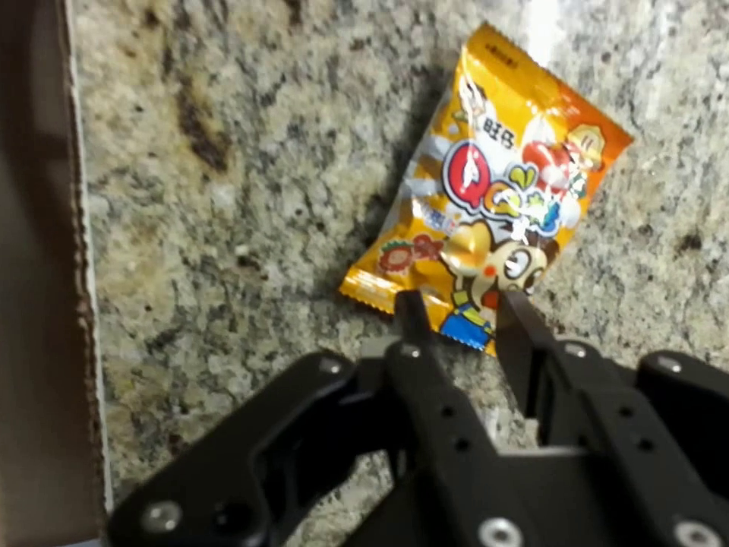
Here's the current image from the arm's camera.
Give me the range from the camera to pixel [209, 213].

0.206 m from the camera.

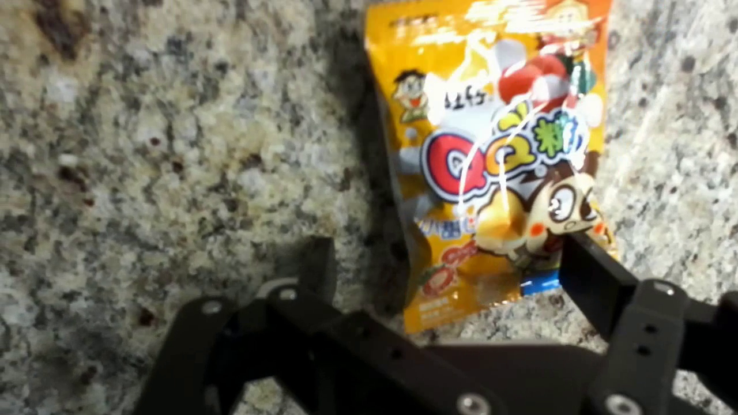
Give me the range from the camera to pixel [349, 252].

0.159 m from the camera.

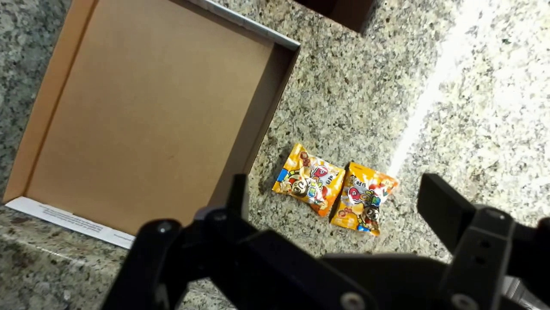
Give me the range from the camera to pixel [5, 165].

0.504 m from the camera.

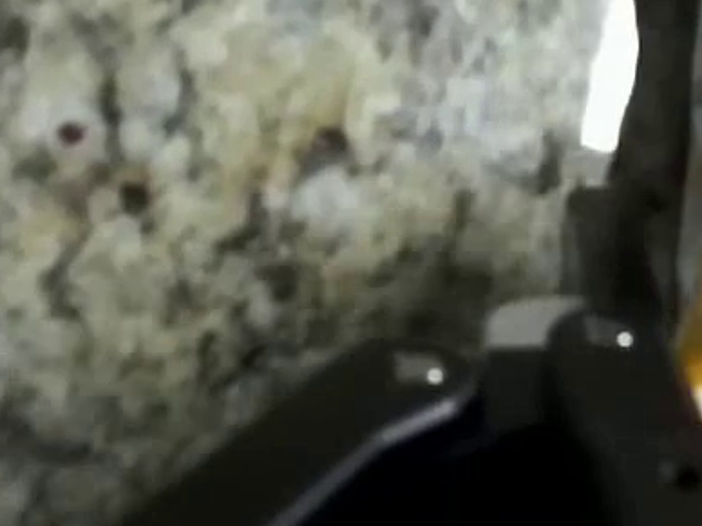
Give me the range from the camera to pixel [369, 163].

0.165 m from the camera.

